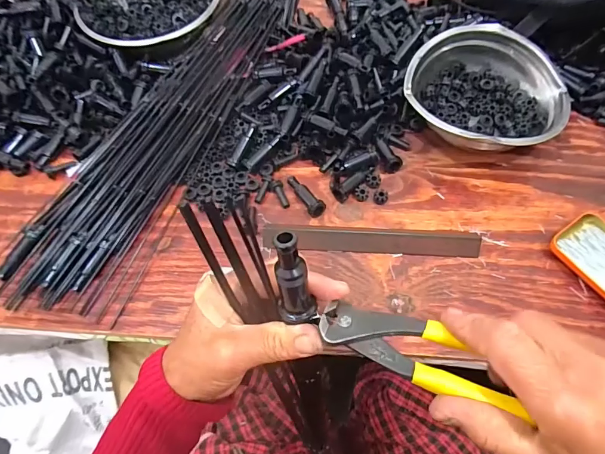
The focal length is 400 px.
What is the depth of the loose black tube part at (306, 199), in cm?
51.6
